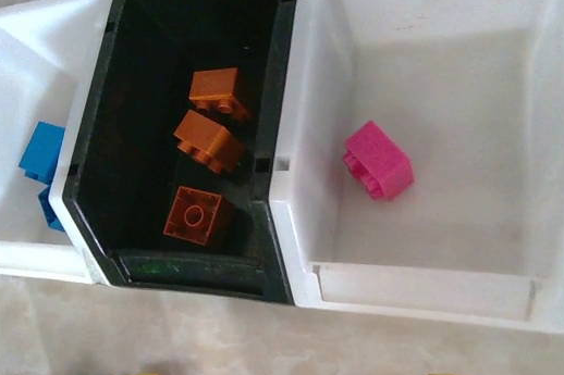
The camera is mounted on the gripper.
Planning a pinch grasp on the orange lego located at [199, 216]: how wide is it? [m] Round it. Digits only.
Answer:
0.04
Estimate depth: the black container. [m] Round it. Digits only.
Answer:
0.27
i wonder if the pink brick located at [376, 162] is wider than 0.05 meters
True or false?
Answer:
False.
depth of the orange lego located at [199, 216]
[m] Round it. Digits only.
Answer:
0.27
